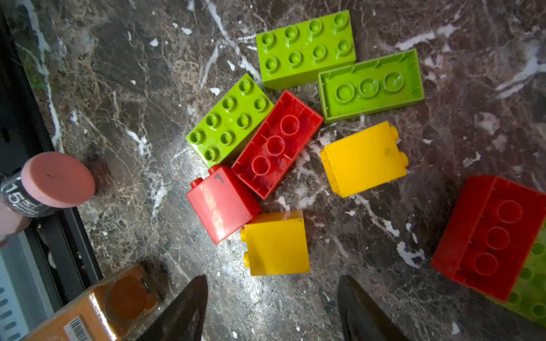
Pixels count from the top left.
In the real scene, the yellow lego at (363, 160) and the studs-up lime brick at (308, 47) are separated by 79 mm, point to point.
The longest side of the studs-up lime brick at (308, 47) is approximately 62 mm.
